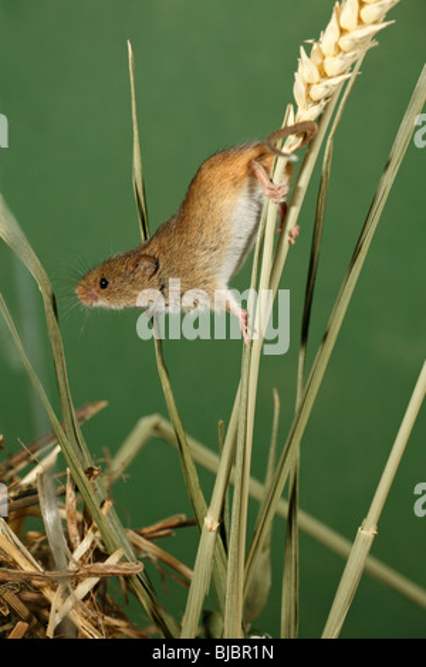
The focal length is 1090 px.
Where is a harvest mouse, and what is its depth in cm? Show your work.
Location: (200, 236)
Edge pixels: (104, 307), (314, 128)
Span in the image = sqrt((314 - 104)^2 + (307 - 128)^2) = 276 px
Real span ≈ 6.1 cm
Depth = focal length * real span / span in the image = 1090 * 6.1 / 276 = 24.1 cm
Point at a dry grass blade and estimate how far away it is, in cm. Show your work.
Location: (303, 351)
Edge pixels: (281, 636), (362, 53)
Span in the image = sqrt((362 - 281)^2 + (636 - 53)^2) = 589 px
Real span ≈ 13.7 cm
Depth = focal length * real span / span in the image = 1090 * 13.7 / 589 = 25.4 cm
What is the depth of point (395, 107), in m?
0.344
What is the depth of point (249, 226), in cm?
23.9
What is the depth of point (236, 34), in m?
0.334
